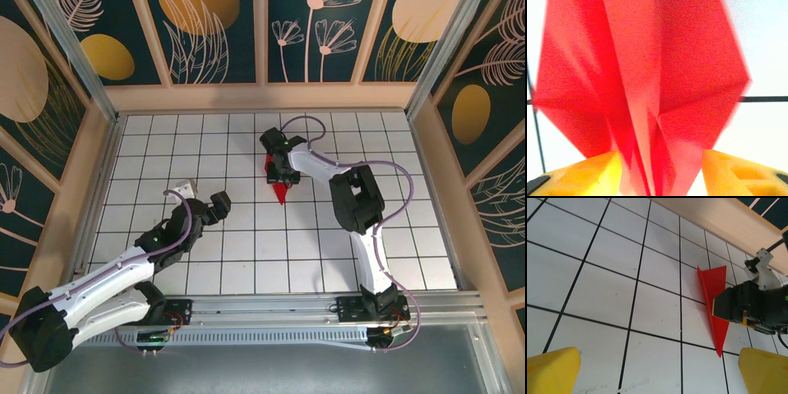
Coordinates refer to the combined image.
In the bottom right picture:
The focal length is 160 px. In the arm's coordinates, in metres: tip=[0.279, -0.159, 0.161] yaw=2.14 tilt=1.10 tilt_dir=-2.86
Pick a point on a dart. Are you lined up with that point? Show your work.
Dart: at (712, 281)
Going straight down, the gripper lands at: (601, 378)
Error right in the image ≈ 0.228 m
Error up in the image ≈ 0.226 m
Image right, in the arm's axes = (cos(yaw), sin(yaw)) = (cos(2.14), sin(2.14)) = (-0.539, 0.842)
Image up, in the arm's axes = (-sin(yaw), cos(yaw)) = (-0.842, -0.539)
Move = error right * image right + error up * image up = 0.228 * (-0.539, 0.842) + 0.226 * (-0.842, -0.539) = (-0.313, 0.070) m
Target = tip + move = (0.279, -0.159) + (-0.313, 0.070) = (-0.034, -0.089) m
Length of the move = sqrt((-0.313)^2 + 0.070^2) = 0.321 m
Lined up (within 0.02 m)? 0.321 >= 0.02, so no
